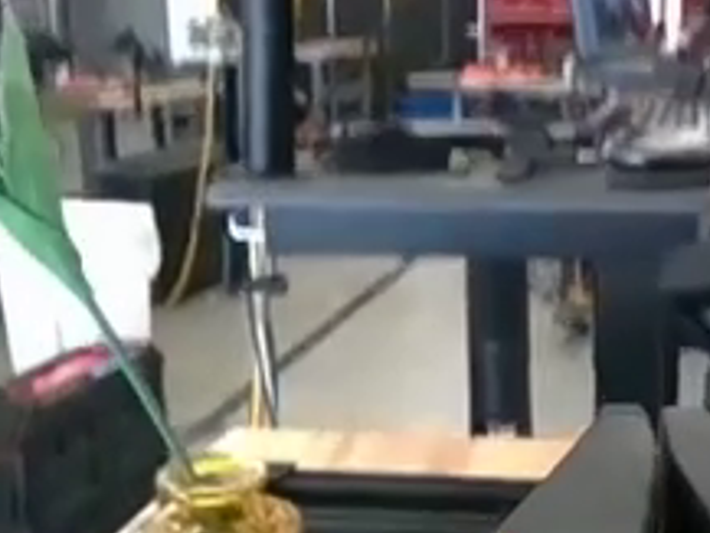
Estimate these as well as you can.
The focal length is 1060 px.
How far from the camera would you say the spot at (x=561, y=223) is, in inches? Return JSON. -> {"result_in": 34.8}
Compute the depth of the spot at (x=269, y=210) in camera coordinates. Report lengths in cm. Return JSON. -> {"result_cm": 95.1}
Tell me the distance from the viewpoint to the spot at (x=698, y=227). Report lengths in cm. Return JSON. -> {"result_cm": 85.0}
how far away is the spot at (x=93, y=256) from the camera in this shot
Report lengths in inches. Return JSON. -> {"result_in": 120.4}
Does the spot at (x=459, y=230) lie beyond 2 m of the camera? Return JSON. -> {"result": false}
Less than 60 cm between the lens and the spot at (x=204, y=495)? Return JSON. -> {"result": true}
